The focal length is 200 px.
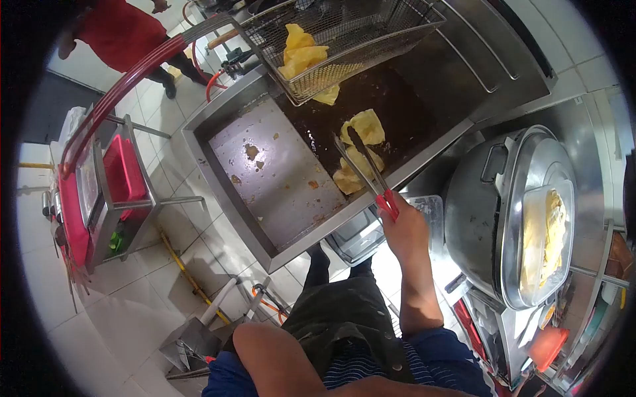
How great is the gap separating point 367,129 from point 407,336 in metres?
0.50

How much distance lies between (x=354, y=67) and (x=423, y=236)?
34.0 centimetres

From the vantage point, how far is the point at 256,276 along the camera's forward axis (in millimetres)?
1334

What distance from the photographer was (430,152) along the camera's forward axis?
39.8 cm

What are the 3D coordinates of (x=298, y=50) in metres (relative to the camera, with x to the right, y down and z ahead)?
(-0.052, -0.253, 0.270)

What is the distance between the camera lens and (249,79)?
37.0 centimetres

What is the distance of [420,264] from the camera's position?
27.6 cm

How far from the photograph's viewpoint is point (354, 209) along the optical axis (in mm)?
391

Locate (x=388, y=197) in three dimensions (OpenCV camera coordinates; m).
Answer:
(0.109, -0.007, 0.368)

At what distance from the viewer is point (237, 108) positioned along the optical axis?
0.43 m

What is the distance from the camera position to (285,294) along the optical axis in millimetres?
1357

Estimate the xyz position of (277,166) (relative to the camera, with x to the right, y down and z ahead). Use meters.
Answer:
(-0.120, -0.081, 0.462)

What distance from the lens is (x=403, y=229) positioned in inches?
11.48

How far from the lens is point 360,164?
0.51 meters
